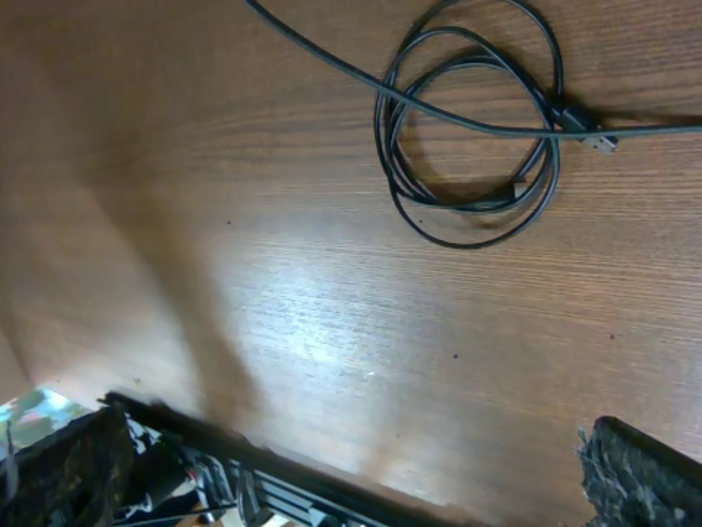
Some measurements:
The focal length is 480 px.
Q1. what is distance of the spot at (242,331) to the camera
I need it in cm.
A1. about 46.8 cm

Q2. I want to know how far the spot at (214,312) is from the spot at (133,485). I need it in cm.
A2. about 23.2 cm

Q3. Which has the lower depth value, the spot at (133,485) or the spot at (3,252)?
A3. the spot at (133,485)

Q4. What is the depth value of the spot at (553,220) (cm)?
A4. about 25.7 cm

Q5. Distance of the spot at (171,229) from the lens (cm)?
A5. about 47.0 cm

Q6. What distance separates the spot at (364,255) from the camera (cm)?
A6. about 34.2 cm

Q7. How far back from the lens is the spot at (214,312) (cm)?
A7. about 48.3 cm

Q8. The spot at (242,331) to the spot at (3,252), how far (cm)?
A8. about 54.0 cm

